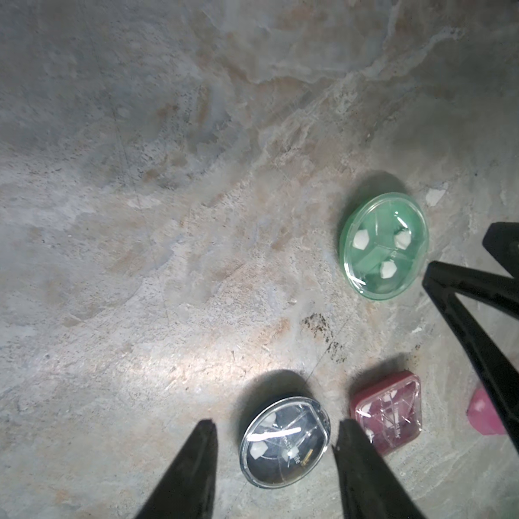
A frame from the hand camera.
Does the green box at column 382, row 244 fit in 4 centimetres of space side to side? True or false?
false
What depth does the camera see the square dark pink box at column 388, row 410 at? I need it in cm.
25.6
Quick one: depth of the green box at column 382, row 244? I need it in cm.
23.4
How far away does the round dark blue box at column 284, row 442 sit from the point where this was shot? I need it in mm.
232
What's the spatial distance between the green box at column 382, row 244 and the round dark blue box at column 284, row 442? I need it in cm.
16.8
